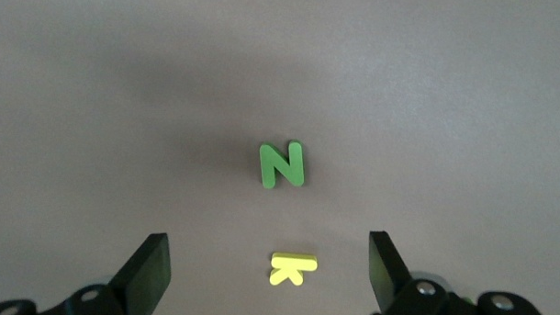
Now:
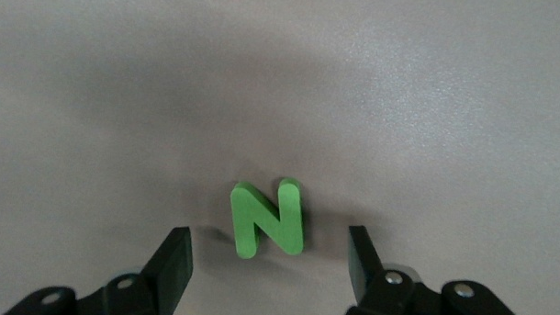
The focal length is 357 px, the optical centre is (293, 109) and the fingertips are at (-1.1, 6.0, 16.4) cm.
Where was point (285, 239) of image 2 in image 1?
[293, 176]
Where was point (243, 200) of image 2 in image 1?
[267, 152]
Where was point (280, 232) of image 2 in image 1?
[290, 172]
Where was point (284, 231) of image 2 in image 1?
[292, 172]
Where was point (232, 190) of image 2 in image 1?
[259, 146]
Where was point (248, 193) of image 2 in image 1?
[270, 148]
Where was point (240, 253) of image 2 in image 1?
[265, 185]
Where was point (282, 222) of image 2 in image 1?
[291, 166]
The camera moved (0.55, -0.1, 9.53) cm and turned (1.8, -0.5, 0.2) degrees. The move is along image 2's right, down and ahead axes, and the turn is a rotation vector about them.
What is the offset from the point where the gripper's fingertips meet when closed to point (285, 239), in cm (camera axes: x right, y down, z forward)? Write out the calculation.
Match in image 1: (293, 176)
Lens distortion: small
With the camera's turn undone = (293, 176) rotated by (-1.8, 0.5, -0.2) degrees = (296, 188)
Disparity in y = 188 − 239 = -51 px
Pixels from centre = 188 − 109 = 79 px
Depth = (focal length × move down − pixels from centre × move ahead) / disparity = (357 × (-0.1) − 79 × 9.53) / (-51) = (-35.7 − 752.87) / (-51) = -788.57 / (-51) = 15.5 cm
Right of the camera = (x − centre x) × depth / focal length = (285 − 293) × 15.5 / 357 = -0.3 cm
Down from the camera = (y − centre y) × depth / focal length = (239 − 109) × 15.5 / 357 = 5.6 cm
Offset = (right, down, depth) − fingertips = (-0.3, 5.6, 15.5) − (-1.1, 6.0, 16.4) = (0.8, -0.4, -0.9) cm
Is that point where the fingertips would close? yes
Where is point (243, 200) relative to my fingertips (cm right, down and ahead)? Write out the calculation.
Match in image 1: (267, 152)
Lens distortion: small
With the camera's turn undone = (267, 152) rotated by (-1.8, 0.5, -0.2) degrees = (270, 163)
Disparity in y = 163 − 200 = -37 px
Pixels from centre = 163 − 109 = 54 px
Depth = (focal length × move down − pixels from centre × move ahead) / disparity = (357 × (-0.1) − 54 × 9.53) / (-37) = (-35.7 − 514.62) / (-37) = -550.32 / (-37) = 14.9 cm
Right of the camera = (x − centre x) × depth / focal length = (243 − 293) × 14.9 / 357 = -2.1 cm
Down from the camera = (y − centre y) × depth / focal length = (200 − 109) × 14.9 / 357 = 3.8 cm
Offset = (right, down, depth) − fingertips = (-2.1, 3.8, 14.9) − (-1.1, 6.0, 16.4) = (-1.0, -2.2, -1.5) cm
Is that point where the fingertips would close? no
